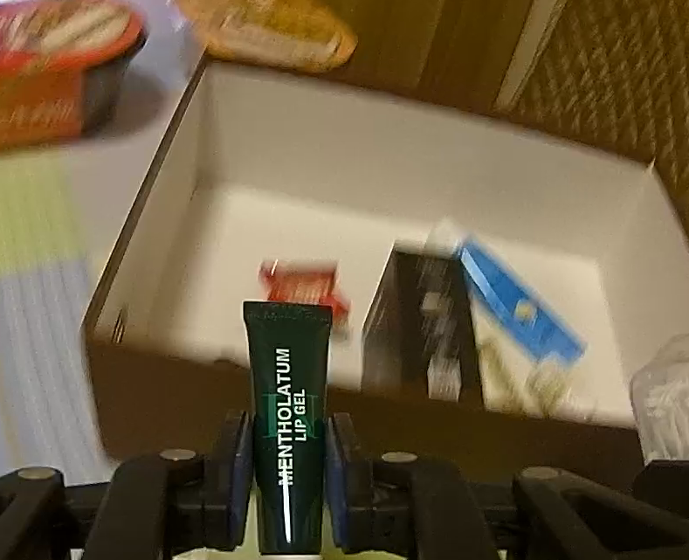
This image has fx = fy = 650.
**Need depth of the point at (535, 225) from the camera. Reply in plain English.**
Along the camera's viewing axis, the point at (535, 225) is 50.2 cm out.

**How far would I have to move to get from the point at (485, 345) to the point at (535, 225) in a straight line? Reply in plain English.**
Straight-line distance, the point at (485, 345) to the point at (535, 225): 12.5 cm.

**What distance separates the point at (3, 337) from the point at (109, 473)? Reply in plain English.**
From the point at (3, 337) to the point at (109, 473) it is 11.5 cm.

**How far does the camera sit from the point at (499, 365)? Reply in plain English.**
In camera coordinates, the point at (499, 365) has a depth of 42.2 cm.

